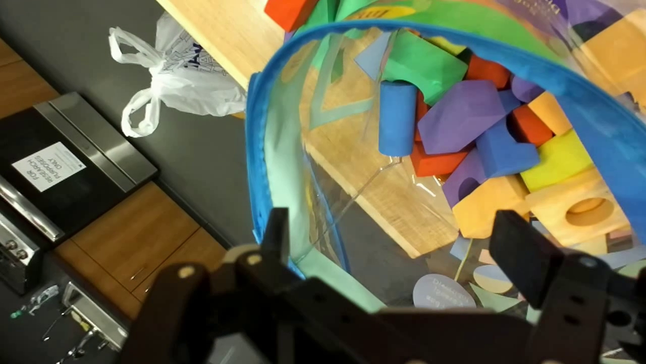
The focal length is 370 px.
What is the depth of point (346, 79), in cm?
48.3
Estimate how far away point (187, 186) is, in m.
2.614
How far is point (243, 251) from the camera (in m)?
0.118
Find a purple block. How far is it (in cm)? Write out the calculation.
Location: (462, 116)
Edges: (423, 144), (495, 87)
Apparent span = √((495 - 423)² + (144 - 87)²) = 92 px
Real span ≈ 8.4 cm
Depth = focal length × real span / apparent span = 370 × 8.4 / 92 = 33.8 cm
